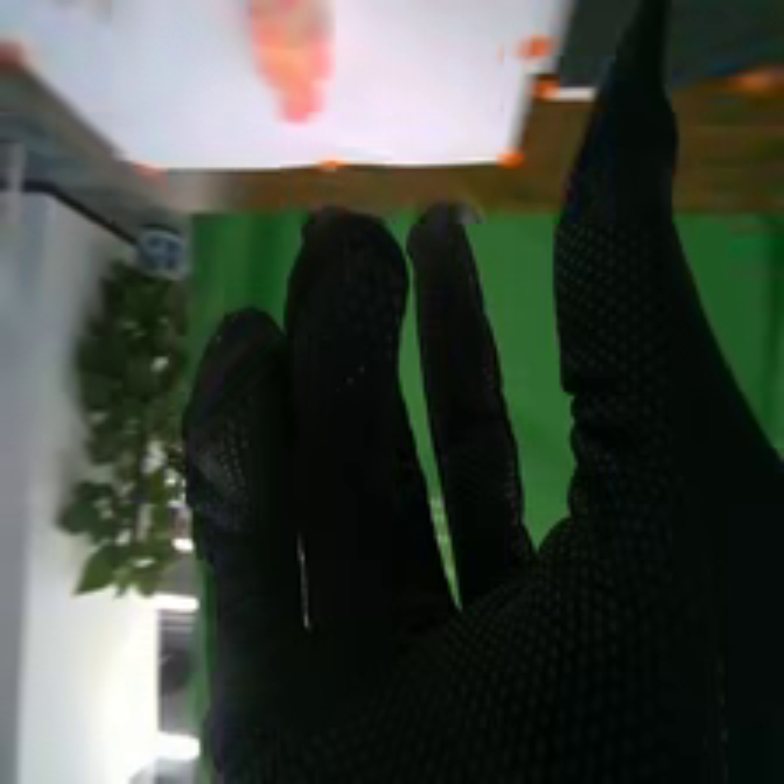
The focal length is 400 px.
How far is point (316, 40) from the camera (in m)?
0.205
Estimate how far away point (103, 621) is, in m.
2.693
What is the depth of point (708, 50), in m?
0.206
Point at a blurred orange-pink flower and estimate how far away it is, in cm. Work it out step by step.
Location: (292, 57)
Opposite edges: (257, 61), (330, 61)
Apparent size = 330 − 257 = 73 px
Actual size ≈ 3.8 cm
Depth = focal length × actual size ÷ apparent size = 400 × 3.8 ÷ 73 = 20.8 cm
